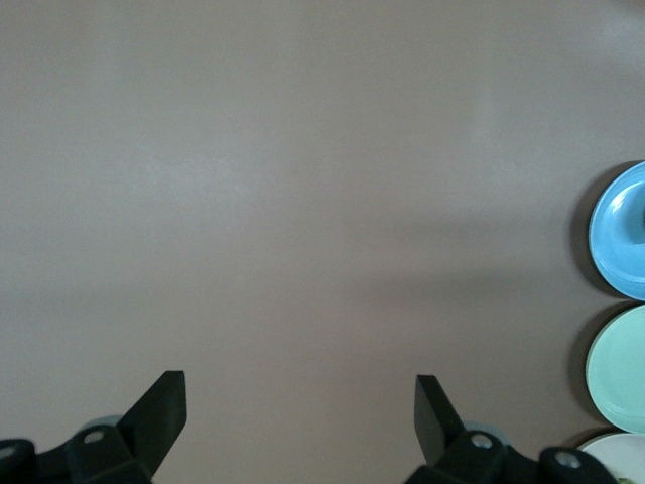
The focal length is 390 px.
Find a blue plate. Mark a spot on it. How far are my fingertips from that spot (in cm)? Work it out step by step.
Where the fingertips would meet: at (301, 394), depth ≈ 16.4 cm
Blue plate: at (617, 227), depth ≈ 53.4 cm
Ahead = object depth − fingertip depth = 53.4 − 16.4 = 37.0 cm
Right of the fingertips ≈ 41.3 cm
Down from the fingertips ≈ -8.8 cm
Straight-line distance = √(ahead² + right² + down²) = √(37.0² + 41.3² + (-8.8)²) = 56.1 cm
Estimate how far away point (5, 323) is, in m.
0.564
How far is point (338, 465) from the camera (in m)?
0.592
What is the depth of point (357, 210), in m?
0.547
